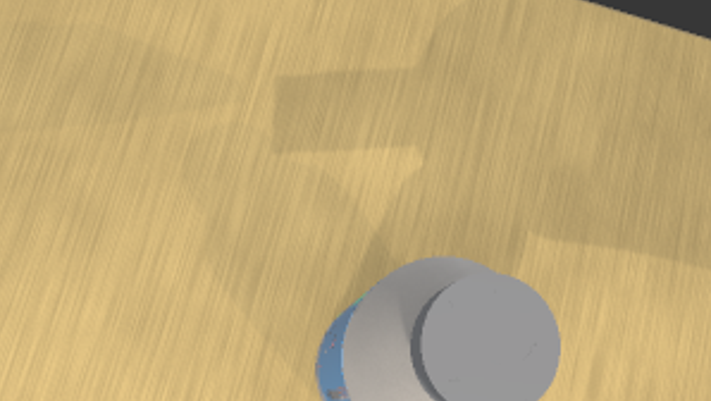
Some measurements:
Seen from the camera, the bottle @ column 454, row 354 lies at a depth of 20.3cm.
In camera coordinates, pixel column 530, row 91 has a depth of 38.0cm.
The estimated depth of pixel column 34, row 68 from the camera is 35.9cm.
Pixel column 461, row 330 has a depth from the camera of 20.4cm.
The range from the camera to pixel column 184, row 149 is 36.0cm.
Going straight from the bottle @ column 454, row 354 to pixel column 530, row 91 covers 19.7cm.
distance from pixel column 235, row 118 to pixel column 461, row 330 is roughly 18.2cm
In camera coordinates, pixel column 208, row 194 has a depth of 35.7cm.
